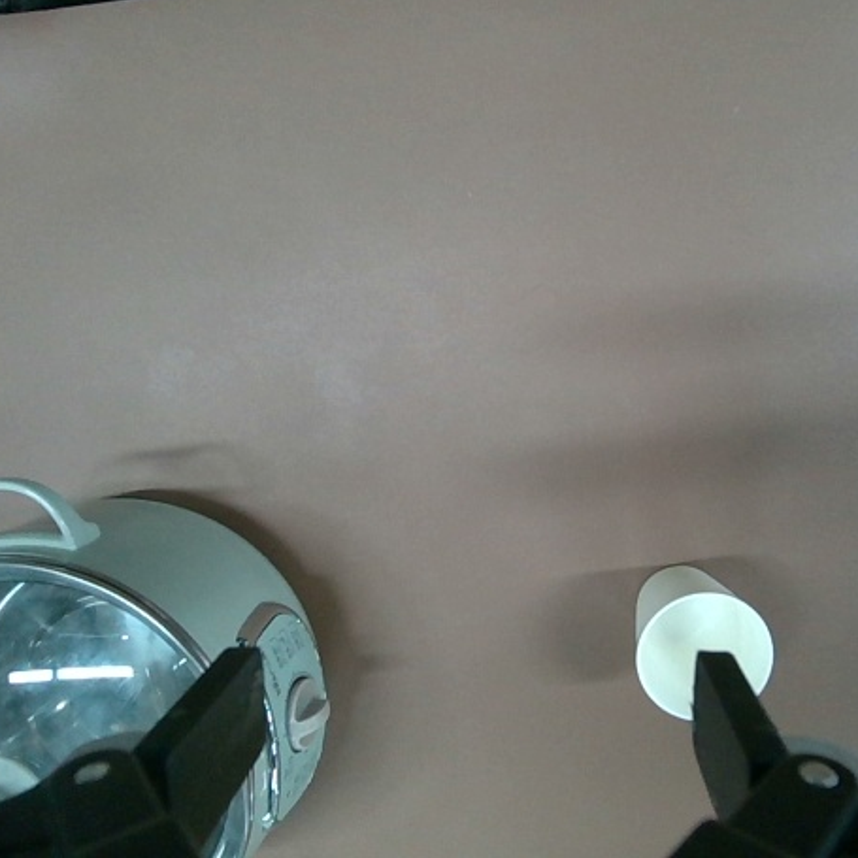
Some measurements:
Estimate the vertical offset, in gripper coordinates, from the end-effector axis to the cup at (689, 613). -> Down: 7.3cm.
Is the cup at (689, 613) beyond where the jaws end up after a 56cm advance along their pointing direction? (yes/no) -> No.
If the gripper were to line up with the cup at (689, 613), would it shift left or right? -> Right.
